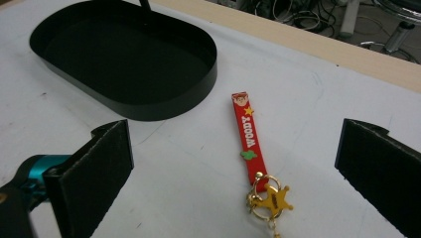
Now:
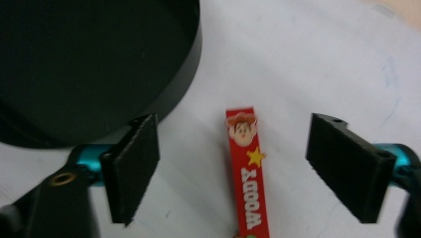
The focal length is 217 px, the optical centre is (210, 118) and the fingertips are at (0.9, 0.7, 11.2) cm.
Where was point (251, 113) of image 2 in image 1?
[244, 93]
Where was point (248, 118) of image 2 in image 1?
[243, 94]
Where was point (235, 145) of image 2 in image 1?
[237, 106]
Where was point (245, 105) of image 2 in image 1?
[242, 91]
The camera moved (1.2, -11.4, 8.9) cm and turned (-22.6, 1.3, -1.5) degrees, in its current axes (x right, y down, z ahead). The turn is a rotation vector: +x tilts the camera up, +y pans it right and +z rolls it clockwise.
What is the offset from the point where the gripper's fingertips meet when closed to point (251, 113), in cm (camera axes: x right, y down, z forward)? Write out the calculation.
Match in image 1: (244, 93)
Lens distortion: small
Without the rotation = (244, 93) rotated by (22.6, -1.3, 1.5) degrees = (245, -2)
Disparity in y = -2 - 113 = -115 px
Pixels from centre = -2 - 118 = -120 px
Depth = (focal length · move down - pixels from centre · move ahead) / disparity = (217 · (-11.4) - (-120) · 8.9) / (-115) = (-2473.8 - (-1068)) / (-115) = -1405.8 / (-115) = 12.2 cm
Right of the camera = (x - centre x) · depth / focal length = (251 - 210) · 12.2 / 217 = 2.3 cm
Down from the camera = (y - centre y) · depth / focal length = (113 - 118) · 12.2 / 217 = -0.3 cm
Offset = (right, down, depth) - fingertips = (2.3, -0.3, 12.2) - (0.9, 0.7, 11.2) = (1.4, -1.0, 1.0) cm
Between the fingers? maybe
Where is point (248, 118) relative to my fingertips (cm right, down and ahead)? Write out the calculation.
Match in image 1: (243, 94)
Lens distortion: small
Without the rotation = (243, 94) rotated by (22.6, -1.3, 1.5) degrees = (244, -1)
Disparity in y = -1 - 118 = -119 px
Pixels from centre = -1 - 118 = -119 px
Depth = (focal length · move down - pixels from centre · move ahead) / disparity = (217 · (-11.4) - (-119) · 8.9) / (-119) = (-2473.8 - (-1059.1)) / (-119) = -1414.7 / (-119) = 11.9 cm
Right of the camera = (x - centre x) · depth / focal length = (248 - 210) · 11.9 / 217 = 2.1 cm
Down from the camera = (y - centre y) · depth / focal length = (118 - 118) · 11.9 / 217 = 0.0 cm
Offset = (right, down, depth) - fingertips = (2.1, 0.0, 11.9) - (0.9, 0.7, 11.2) = (1.2, -0.7, 0.7) cm
Between the fingers? maybe
